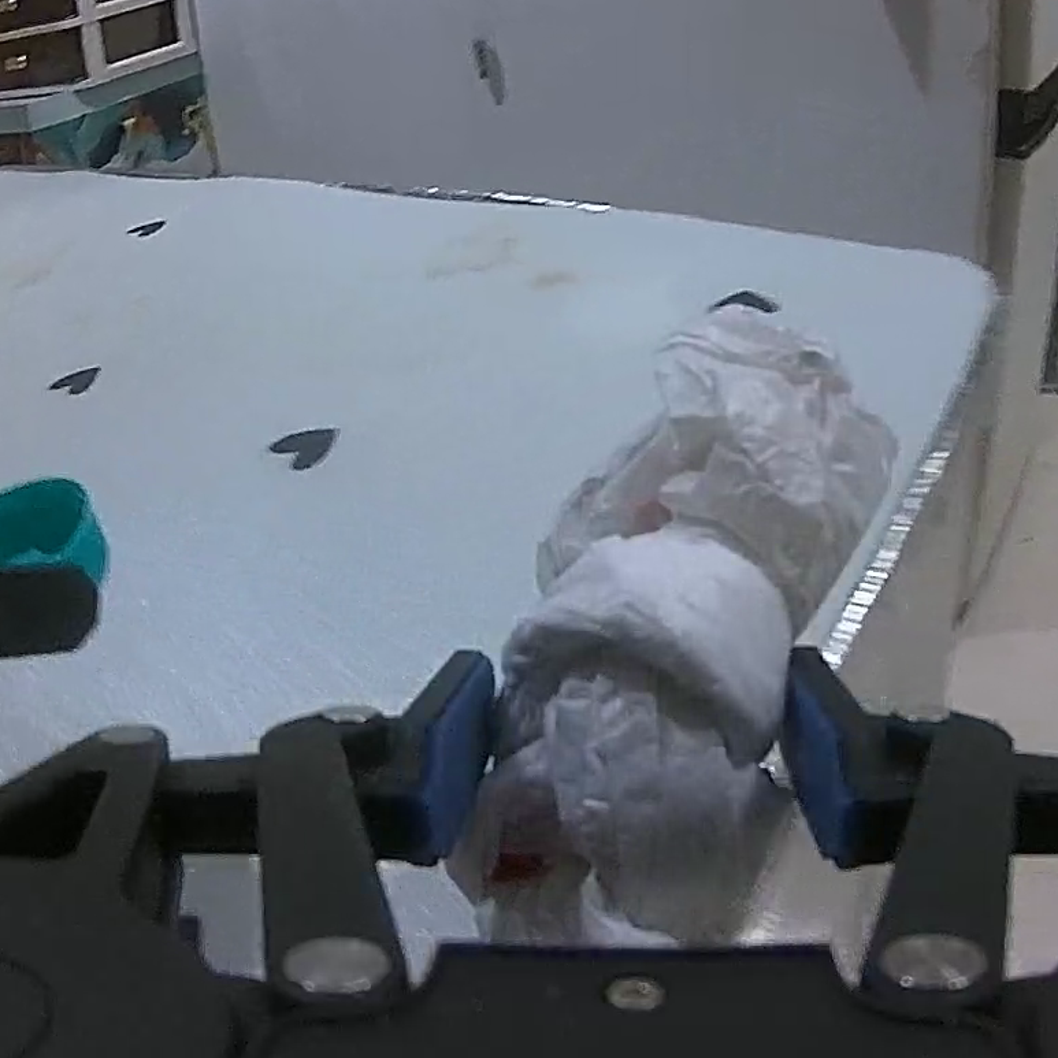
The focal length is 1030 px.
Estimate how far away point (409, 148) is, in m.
1.277
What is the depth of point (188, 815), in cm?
8.5
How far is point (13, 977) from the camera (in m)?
0.047
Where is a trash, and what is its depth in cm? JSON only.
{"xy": [624, 820], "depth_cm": 11.7}
